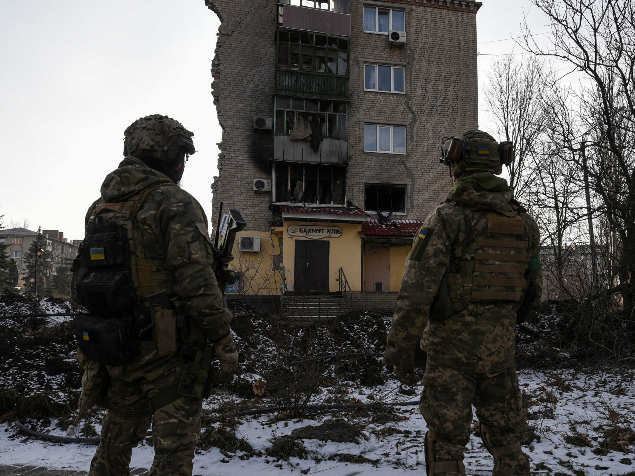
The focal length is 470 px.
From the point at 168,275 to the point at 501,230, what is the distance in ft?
6.08

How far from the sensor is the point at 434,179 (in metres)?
20.0

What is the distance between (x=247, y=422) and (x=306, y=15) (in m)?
17.9

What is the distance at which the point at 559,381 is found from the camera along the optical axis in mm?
6589

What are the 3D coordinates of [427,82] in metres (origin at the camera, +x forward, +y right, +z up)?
(20.66, 4.88, 6.91)

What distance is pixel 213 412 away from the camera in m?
4.66

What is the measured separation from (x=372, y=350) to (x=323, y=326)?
2639mm

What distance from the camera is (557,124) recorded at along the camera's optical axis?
8637 mm

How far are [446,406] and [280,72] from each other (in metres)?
17.7

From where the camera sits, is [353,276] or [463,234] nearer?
[463,234]

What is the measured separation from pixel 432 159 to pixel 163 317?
1914 cm

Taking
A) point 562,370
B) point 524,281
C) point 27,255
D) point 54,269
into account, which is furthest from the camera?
point 54,269

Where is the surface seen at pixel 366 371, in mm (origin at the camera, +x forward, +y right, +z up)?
(7312, 753, -2067)

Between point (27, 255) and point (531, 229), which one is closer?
point (531, 229)

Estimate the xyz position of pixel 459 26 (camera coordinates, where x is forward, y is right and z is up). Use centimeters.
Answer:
(2119, 644, 966)

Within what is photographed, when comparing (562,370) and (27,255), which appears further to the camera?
(27,255)

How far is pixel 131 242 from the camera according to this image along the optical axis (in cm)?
234

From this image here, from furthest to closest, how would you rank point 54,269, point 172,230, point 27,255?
1. point 54,269
2. point 27,255
3. point 172,230

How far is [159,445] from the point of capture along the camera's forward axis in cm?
218

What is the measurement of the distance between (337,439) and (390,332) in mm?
1957

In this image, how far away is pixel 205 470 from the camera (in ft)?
11.6

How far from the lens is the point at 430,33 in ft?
68.5

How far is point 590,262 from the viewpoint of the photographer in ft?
27.9
